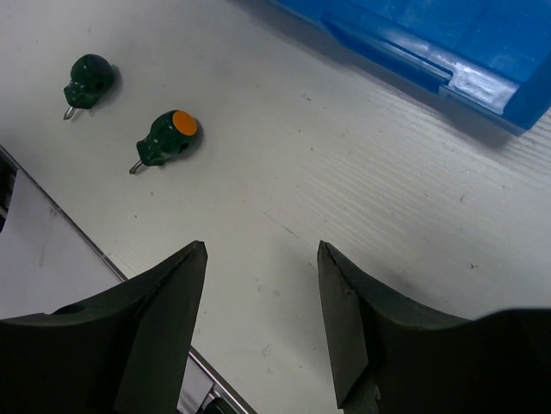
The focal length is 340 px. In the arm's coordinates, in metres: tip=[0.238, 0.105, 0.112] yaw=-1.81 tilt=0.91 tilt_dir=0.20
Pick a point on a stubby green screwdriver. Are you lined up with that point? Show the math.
Stubby green screwdriver: at (173, 133)
Spot straight below the gripper: (336, 225)
Offset right in the picture: about -0.126 m
Offset up in the picture: about 0.068 m
Picture right, in the arm's axes = (cos(yaw), sin(yaw)) = (cos(-1.81), sin(-1.81)) = (-0.237, -0.972)
Picture up, in the arm's axes = (-sin(yaw), cos(yaw)) = (0.972, -0.237)
Move = offset right * picture right + offset up * picture up = -0.126 * (-0.237, -0.972) + 0.068 * (0.972, -0.237) = (0.096, 0.106) m
New position = tip + move = (0.238, 0.105) + (0.096, 0.106) = (0.334, 0.211) m
Length of the move = sqrt(0.096^2 + 0.106^2) = 0.143 m
Lined up (within 0.02 m)? 0.143 >= 0.02, so no
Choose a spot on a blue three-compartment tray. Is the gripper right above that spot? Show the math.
Blue three-compartment tray: at (479, 53)
Spot straight below the gripper: (336, 225)
Offset right in the picture: about 0.082 m
Offset up in the picture: about 0.102 m
Picture right, in the arm's axes = (cos(yaw), sin(yaw)) = (cos(-1.81), sin(-1.81)) = (-0.237, -0.972)
Picture up, in the arm's axes = (-sin(yaw), cos(yaw)) = (0.972, -0.237)
Move = offset right * picture right + offset up * picture up = 0.082 * (-0.237, -0.972) + 0.102 * (0.972, -0.237) = (0.080, -0.104) m
New position = tip + move = (0.238, 0.105) + (0.080, -0.104) = (0.318, 0.001) m
Length of the move = sqrt(0.080^2 + (-0.104)^2) = 0.131 m
Lined up (within 0.02 m)? 0.131 >= 0.02, so no
